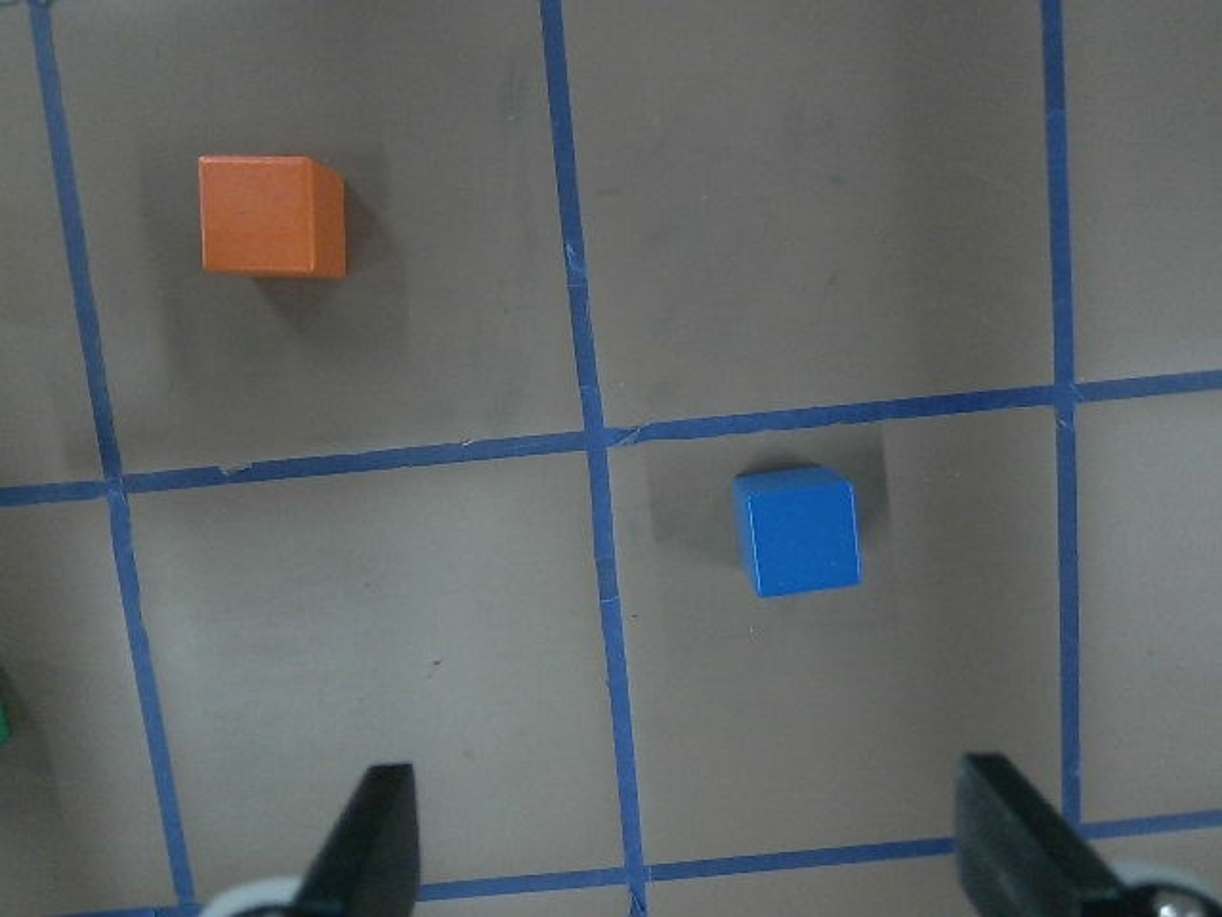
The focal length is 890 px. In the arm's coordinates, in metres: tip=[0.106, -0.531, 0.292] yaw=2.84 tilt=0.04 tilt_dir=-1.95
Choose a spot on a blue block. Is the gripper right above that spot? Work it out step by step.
Blue block: at (795, 514)
Spot straight below the gripper: (639, 529)
Gap right in the picture ≈ 0.070 m
Gap up in the picture ≈ 0.012 m
Picture right, in the arm's axes = (cos(yaw), sin(yaw)) = (cos(2.84), sin(2.84)) = (-0.955, 0.297)
Picture up, in the arm's axes = (-sin(yaw), cos(yaw)) = (-0.297, -0.955)
Move = gap right × picture right + gap up × picture up = 0.070 × (-0.955, 0.297) + 0.012 × (-0.297, -0.955) = (-0.070, 0.009) m
Target = tip + move = (0.106, -0.531) + (-0.070, 0.009) = (0.036, -0.522) m
Distance to move = √((-0.070)² + 0.009²) = 0.071 m
Lined up (within 0.02 m)? 0.071 ≥ 0.02, so no
